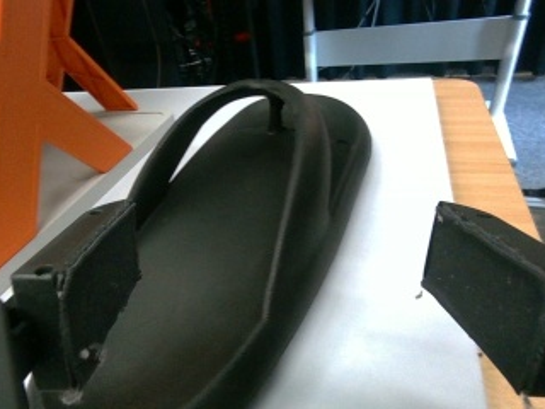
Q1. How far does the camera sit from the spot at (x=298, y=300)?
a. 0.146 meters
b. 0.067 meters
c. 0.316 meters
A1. a

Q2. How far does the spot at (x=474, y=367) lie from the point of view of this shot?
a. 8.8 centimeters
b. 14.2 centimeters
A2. b

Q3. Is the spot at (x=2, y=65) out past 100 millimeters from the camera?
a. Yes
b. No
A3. a

